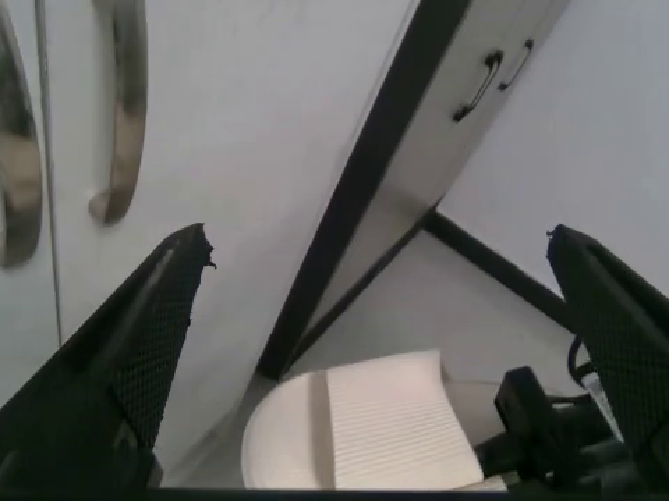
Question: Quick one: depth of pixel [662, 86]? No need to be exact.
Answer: approximately 86 cm

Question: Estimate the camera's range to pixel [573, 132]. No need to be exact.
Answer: approximately 95 cm

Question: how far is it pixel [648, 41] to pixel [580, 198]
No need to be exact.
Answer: approximately 33 cm

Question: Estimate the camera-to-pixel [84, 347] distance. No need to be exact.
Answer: approximately 8 cm

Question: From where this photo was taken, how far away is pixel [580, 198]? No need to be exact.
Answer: approximately 101 cm

